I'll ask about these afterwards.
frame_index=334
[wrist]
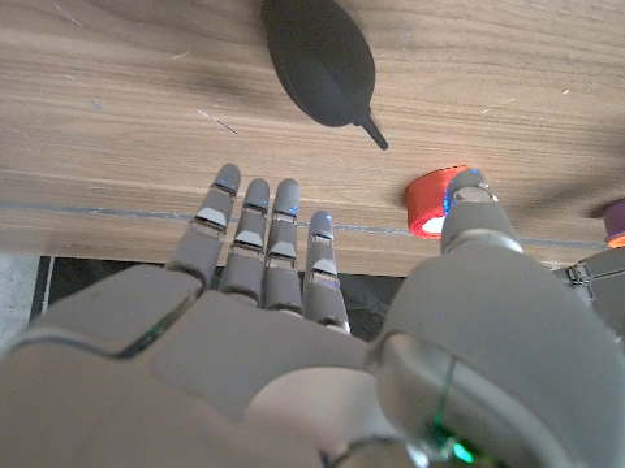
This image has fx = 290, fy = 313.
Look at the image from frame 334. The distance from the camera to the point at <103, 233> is 49 centimetres.
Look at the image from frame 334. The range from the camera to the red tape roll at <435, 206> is 31 centimetres.
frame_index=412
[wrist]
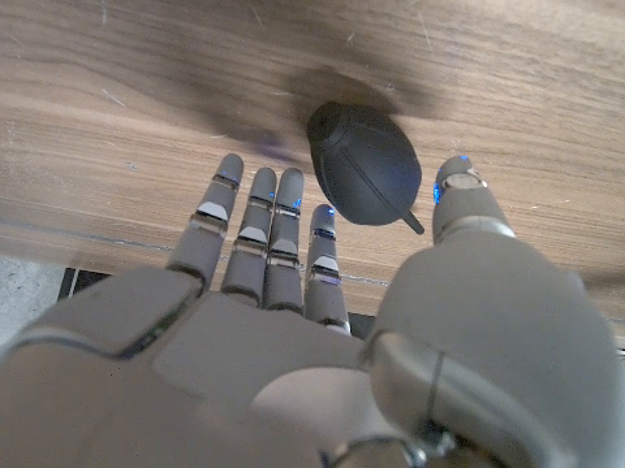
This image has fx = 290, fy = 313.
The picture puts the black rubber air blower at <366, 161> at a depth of 13 centimetres.
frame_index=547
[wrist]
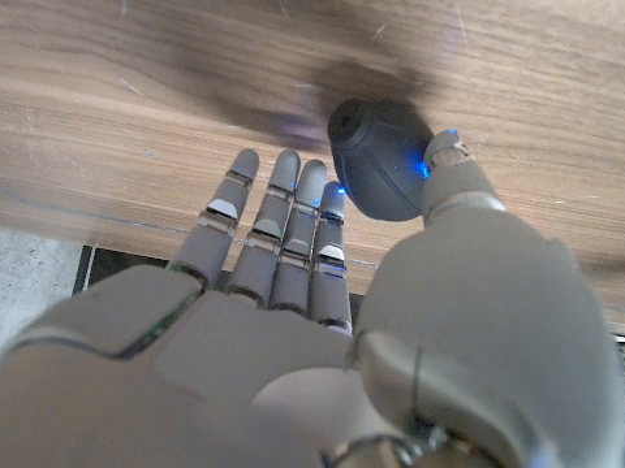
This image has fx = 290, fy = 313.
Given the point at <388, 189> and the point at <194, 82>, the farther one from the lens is the point at <194, 82>.
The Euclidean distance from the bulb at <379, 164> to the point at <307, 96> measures 6 centimetres.
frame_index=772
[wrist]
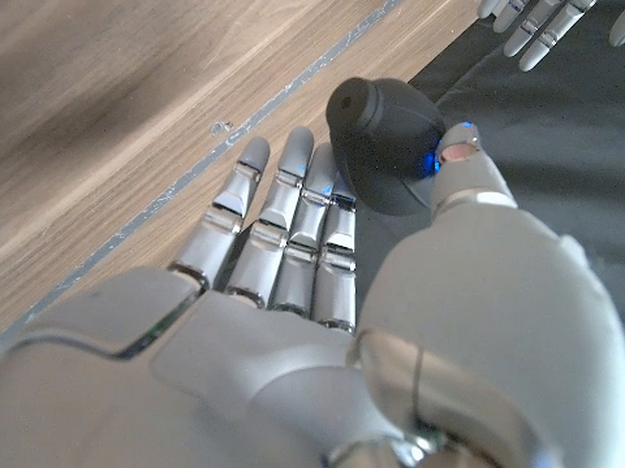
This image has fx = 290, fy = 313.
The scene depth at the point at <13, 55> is 14 centimetres.
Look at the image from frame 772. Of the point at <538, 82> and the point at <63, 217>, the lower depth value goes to the point at <63, 217>.
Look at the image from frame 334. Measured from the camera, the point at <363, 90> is 17 centimetres away.
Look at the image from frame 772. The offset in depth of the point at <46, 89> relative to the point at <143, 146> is -8 centimetres.
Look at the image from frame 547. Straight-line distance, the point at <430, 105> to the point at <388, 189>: 5 centimetres.
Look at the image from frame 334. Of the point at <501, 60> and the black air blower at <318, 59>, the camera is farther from the point at <501, 60>.
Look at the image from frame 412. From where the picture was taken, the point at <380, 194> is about 14 centimetres away.
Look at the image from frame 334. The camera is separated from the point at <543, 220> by 42 centimetres.
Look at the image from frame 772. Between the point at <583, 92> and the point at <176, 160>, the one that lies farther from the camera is the point at <583, 92>.
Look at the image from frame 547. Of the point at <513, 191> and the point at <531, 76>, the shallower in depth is the point at <531, 76>.
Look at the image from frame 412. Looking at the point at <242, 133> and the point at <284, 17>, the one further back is the point at <242, 133>.
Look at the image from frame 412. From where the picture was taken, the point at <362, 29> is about 12 centimetres away.
